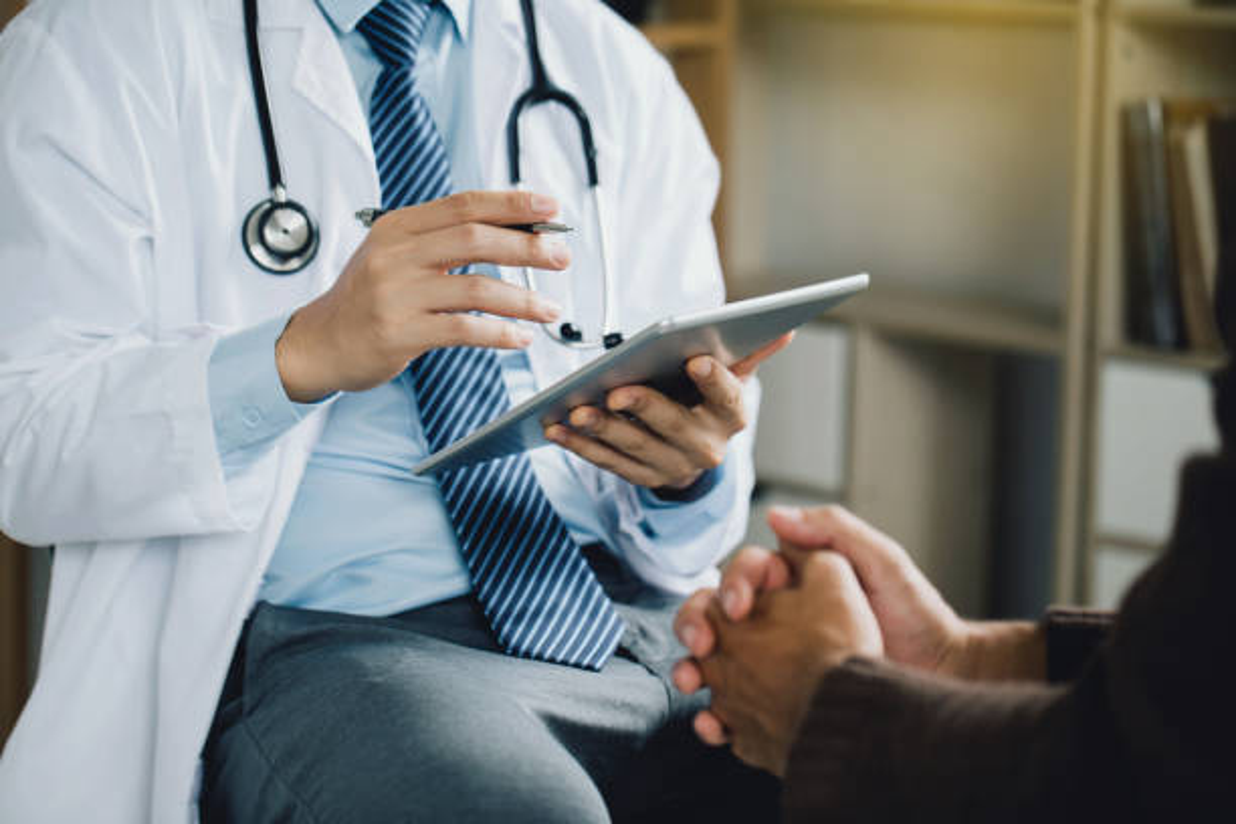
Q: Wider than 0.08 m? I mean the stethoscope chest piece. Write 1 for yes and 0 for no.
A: 0
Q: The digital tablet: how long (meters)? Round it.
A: Approximately 0.3 m
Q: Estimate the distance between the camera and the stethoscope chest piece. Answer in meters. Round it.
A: Approximately 1.4 m
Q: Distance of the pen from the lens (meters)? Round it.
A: Approximately 1.3 m
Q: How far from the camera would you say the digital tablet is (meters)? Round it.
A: Approximately 1.3 m
